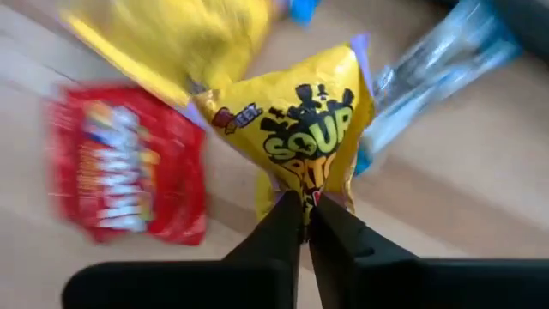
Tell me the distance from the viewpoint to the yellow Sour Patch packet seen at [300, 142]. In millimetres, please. It's about 88 millimetres away.
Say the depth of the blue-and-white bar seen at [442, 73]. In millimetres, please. Maybe 128 millimetres.
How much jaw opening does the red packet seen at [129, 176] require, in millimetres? That'd be about 71 millimetres.
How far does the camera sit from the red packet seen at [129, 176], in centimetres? Somewhere near 12.9 centimetres.
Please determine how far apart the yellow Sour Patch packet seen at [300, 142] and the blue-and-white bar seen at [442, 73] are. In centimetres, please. Roughly 8.6 centimetres.
